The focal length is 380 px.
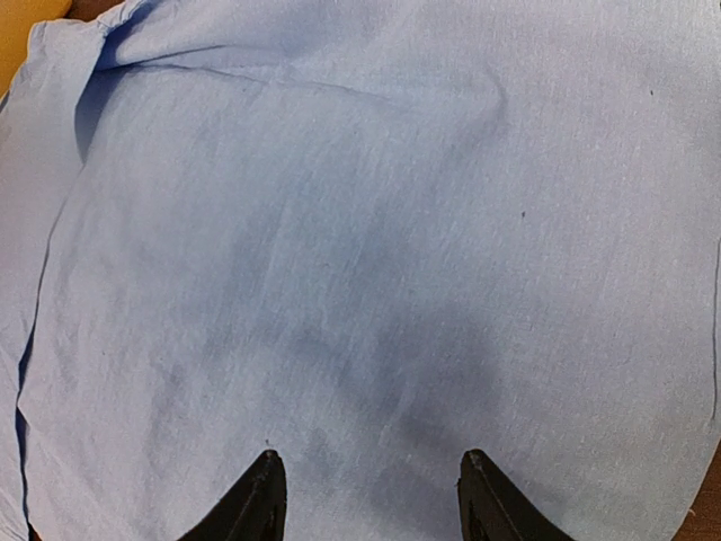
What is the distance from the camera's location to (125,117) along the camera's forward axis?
209mm

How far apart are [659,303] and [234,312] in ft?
0.530

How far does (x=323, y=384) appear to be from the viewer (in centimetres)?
13.4

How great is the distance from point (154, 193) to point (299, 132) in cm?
8.8

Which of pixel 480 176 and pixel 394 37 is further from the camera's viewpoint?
pixel 394 37

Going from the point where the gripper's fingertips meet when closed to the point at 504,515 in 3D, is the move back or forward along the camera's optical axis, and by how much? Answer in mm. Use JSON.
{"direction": "back", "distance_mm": 32}

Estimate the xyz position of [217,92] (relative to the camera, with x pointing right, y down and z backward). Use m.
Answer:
(-0.083, -0.098, -0.188)

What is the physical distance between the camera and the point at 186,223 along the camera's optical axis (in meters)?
0.169

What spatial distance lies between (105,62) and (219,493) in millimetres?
297

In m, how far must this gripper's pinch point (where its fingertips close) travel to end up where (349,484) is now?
0.039

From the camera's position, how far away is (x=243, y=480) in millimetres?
74

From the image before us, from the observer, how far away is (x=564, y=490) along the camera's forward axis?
102mm

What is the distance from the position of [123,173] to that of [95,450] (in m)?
0.161

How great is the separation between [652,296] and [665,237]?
0.075 ft

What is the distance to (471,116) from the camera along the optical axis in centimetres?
13.8

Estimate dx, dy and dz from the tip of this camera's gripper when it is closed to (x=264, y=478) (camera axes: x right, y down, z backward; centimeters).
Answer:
(-2.5, -0.6, 1.5)

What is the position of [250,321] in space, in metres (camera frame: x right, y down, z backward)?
(-0.046, 0.021, -0.148)

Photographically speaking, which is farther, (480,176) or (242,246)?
(242,246)

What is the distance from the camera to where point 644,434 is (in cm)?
9.7

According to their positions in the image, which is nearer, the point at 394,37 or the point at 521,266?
the point at 521,266

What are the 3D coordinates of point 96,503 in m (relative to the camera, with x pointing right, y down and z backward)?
(-0.149, 0.130, -0.146)

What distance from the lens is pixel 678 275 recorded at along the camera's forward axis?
0.339ft

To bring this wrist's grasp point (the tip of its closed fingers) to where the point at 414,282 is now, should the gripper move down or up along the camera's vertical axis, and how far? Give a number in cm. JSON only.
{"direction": "up", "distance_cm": 5.0}

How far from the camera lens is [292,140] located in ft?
0.531

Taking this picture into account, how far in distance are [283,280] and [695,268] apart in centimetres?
15.8
